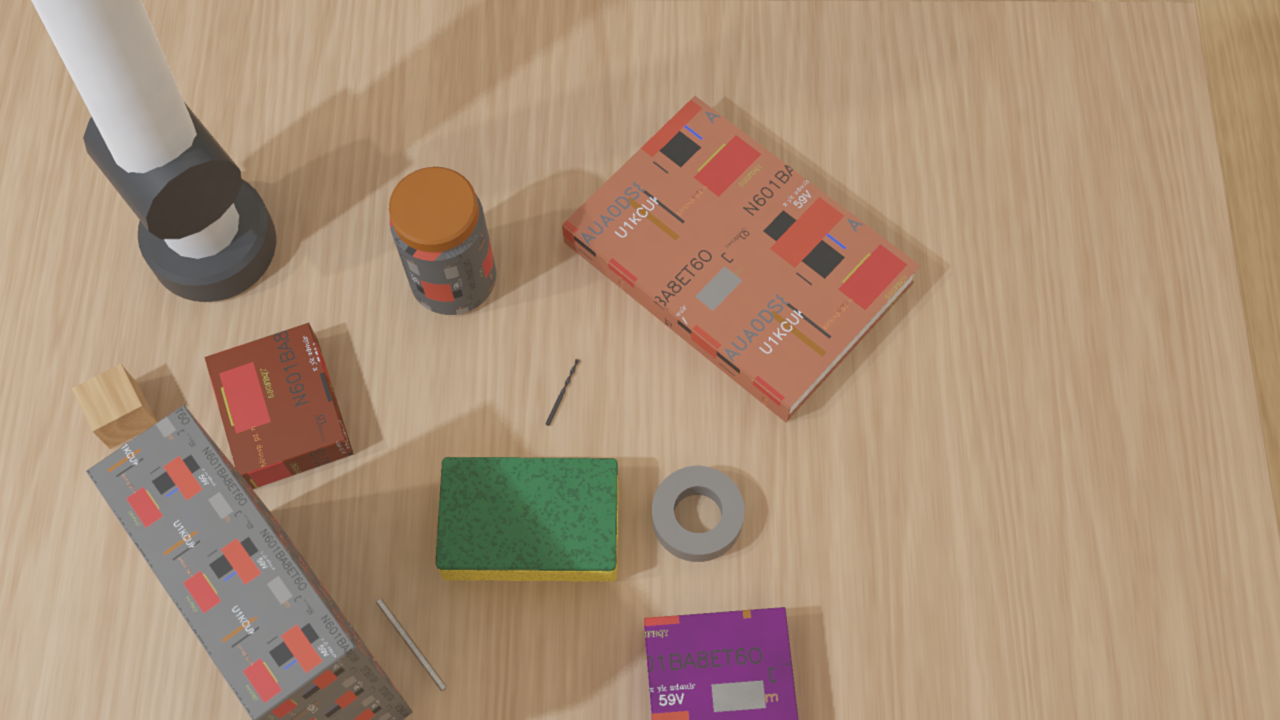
Which object lies further away from the lens, the point at <983, 413> or the box located at <241, 580>?
Answer: the point at <983, 413>
Which object lies further away from the lens, the point at <137, 5> or the point at <187, 718>?
Answer: the point at <187, 718>
Judging from the image, how far is the box located at <241, 580> from the cube located at <114, 406>?
Answer: I get 26.9 cm.
Distance from the point at <660, 683> to the point at <187, 718>?
Answer: Just about 30.1 cm.
